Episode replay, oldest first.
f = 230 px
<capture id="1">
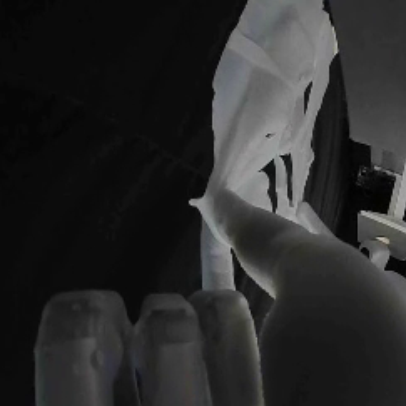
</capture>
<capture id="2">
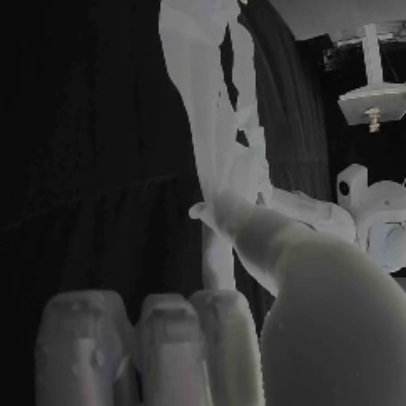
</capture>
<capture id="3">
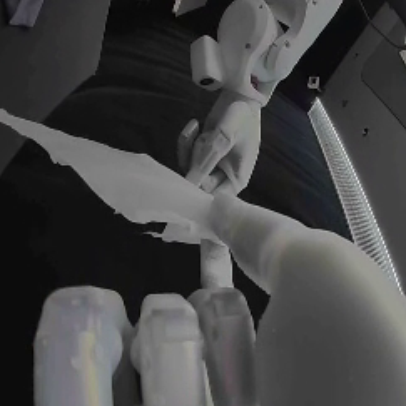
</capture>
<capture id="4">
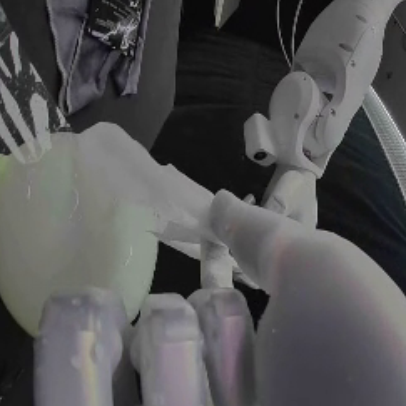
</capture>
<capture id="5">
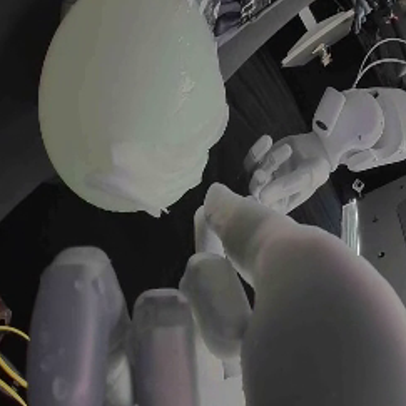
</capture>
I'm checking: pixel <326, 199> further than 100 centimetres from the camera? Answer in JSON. {"result": true}
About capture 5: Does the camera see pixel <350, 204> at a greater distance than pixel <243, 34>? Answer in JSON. {"result": true}
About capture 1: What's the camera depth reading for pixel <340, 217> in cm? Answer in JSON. {"result_cm": 232.2}
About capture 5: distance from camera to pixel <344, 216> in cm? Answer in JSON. {"result_cm": 250.6}
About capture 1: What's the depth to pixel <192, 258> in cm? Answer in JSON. {"result_cm": 67.0}
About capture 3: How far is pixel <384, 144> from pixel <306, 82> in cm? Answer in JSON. {"result_cm": 134.6}
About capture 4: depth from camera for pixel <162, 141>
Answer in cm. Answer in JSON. {"result_cm": 112.0}
